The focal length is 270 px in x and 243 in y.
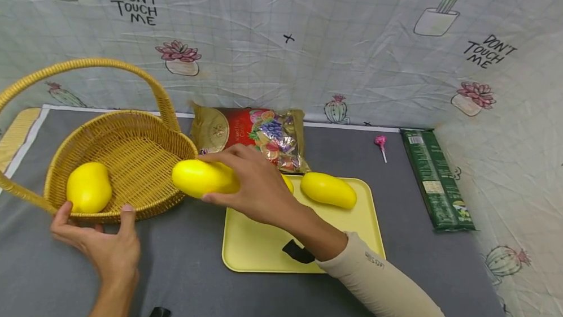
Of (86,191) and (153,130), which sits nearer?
(86,191)

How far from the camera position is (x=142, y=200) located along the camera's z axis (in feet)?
1.656

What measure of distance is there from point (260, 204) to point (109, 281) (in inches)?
9.45

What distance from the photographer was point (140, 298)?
1.354 ft

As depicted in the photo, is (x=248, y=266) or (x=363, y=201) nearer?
(x=248, y=266)

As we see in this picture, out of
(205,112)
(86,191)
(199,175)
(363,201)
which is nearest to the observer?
(199,175)

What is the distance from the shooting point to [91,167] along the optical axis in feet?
1.568

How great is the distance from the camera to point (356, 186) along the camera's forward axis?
0.582 metres

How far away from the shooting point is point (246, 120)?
0.614m

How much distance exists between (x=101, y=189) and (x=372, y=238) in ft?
1.707

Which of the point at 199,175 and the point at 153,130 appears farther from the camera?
the point at 153,130

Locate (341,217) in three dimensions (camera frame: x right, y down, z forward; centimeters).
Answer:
(12.3, 13.4, 54.2)

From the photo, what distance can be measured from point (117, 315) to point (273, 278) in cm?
24.2

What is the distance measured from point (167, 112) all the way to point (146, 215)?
213 millimetres

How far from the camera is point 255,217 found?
0.351m

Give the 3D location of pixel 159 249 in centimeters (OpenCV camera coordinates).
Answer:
(-22.2, 18.3, 46.2)

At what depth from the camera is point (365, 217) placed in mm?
546

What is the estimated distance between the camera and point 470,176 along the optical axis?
60.5 centimetres

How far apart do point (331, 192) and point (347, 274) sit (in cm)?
21.6

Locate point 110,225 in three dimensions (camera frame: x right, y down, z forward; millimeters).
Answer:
(-317, 137, 472)

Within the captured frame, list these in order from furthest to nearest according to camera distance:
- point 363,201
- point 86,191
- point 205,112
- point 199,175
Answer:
1. point 205,112
2. point 363,201
3. point 86,191
4. point 199,175

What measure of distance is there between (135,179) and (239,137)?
234mm

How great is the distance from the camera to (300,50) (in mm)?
555
